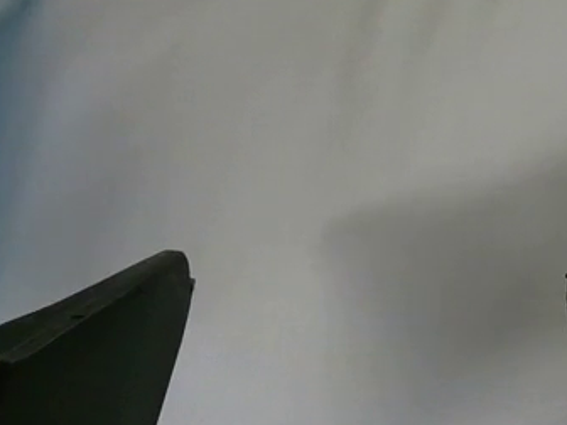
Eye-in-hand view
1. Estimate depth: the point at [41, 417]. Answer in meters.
0.098 m
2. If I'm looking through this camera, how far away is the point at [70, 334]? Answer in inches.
4.1 in
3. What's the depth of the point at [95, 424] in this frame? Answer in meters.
0.113 m
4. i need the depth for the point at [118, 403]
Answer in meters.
0.121 m
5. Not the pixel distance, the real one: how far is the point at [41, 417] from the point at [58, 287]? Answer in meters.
0.186 m
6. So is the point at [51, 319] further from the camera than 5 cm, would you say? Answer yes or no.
Yes
